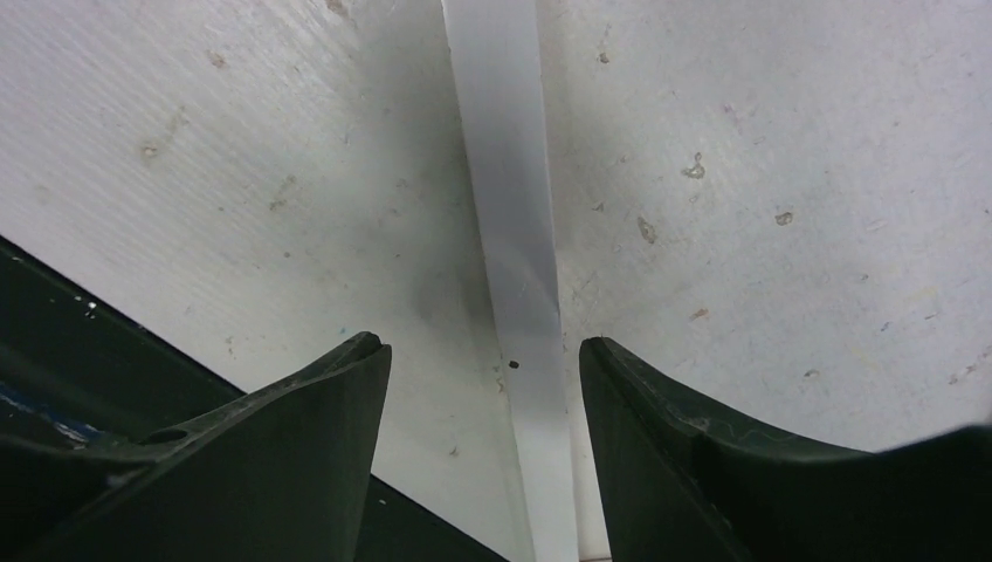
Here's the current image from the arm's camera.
1. From the jaws, how far left or right is the bar located at (x=516, y=234)?
1.1 cm to the right
2. Depth estimate for the bar located at (x=516, y=234), please.
Approximately 15.9 cm
3. How far forward until the jaws are level with the black strip located at (x=70, y=353)?
Approximately 1.5 cm
4. How far should the hand move laterally to line up with the black strip located at (x=70, y=353)?
15.0 cm to the left
